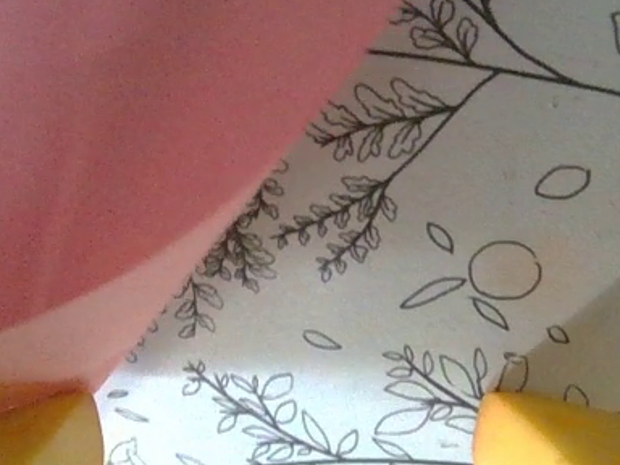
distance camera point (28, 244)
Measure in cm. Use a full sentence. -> Point (28, 244) sits 9.5 centimeters from the camera.
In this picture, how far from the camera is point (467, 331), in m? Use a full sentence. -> The z-distance from the camera to point (467, 331) is 0.089 meters.
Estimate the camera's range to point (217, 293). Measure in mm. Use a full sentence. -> Looking through the camera, point (217, 293) is about 94 millimeters away.
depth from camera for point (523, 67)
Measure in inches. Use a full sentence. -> The distance from the camera to point (523, 67) is 2.9 inches.
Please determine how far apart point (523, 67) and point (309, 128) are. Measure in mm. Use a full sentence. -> The real-world distance between point (523, 67) and point (309, 128) is approximately 27 millimeters.
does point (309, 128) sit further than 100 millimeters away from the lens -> no
